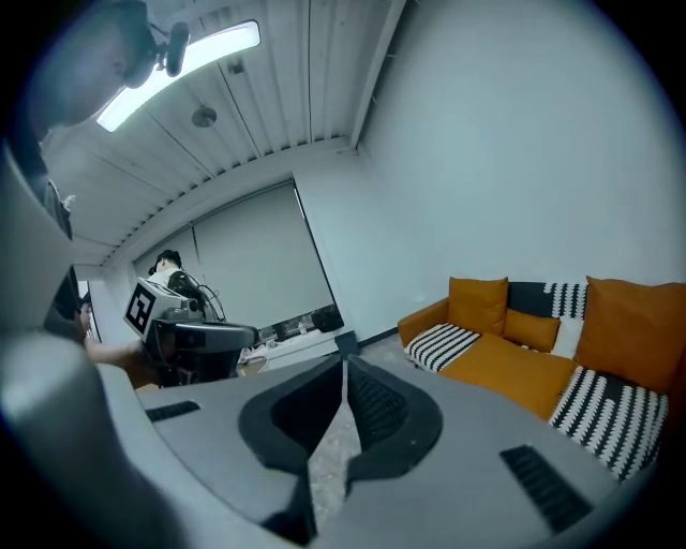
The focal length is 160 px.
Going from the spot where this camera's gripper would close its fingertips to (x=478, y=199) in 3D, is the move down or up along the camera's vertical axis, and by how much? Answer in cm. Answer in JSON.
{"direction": "up", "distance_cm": 55.3}

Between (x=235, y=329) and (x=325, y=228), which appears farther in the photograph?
(x=325, y=228)

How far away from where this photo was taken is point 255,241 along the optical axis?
205.2cm

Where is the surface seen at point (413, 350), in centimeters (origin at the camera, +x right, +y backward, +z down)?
(51.3, -109.6, 57.3)

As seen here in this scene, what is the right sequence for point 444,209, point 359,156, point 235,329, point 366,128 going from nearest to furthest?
point 235,329 < point 444,209 < point 366,128 < point 359,156

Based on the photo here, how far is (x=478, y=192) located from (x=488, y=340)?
924 mm

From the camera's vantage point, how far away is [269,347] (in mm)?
1940

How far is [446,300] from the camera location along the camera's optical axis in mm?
1238

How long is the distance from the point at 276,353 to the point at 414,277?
2.031 m

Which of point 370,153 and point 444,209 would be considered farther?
point 370,153

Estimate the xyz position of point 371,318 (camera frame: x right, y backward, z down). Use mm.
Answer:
(344, -2037, 586)

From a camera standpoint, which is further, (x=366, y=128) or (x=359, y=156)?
(x=359, y=156)

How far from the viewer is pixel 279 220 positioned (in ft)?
6.889

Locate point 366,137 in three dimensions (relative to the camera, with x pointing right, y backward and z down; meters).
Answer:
(0.289, -1.815, -1.860)

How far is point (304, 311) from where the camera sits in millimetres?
2129

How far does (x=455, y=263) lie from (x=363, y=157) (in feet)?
6.173

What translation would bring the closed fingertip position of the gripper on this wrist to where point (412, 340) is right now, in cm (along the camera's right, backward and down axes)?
(55.4, -110.0, 48.9)

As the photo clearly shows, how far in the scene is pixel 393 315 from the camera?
207.9cm

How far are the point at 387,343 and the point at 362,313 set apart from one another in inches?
19.45

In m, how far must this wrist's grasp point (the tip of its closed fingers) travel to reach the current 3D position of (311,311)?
2.133

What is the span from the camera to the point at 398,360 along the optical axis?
60.30 inches

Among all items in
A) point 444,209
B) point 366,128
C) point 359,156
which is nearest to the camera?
point 444,209

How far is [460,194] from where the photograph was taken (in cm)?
97.5

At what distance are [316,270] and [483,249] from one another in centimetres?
184.3

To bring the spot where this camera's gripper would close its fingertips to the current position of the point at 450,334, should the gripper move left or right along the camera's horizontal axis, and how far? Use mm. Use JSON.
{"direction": "right", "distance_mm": 778}

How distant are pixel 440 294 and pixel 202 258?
10.373ft

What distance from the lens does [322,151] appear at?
195.2 centimetres
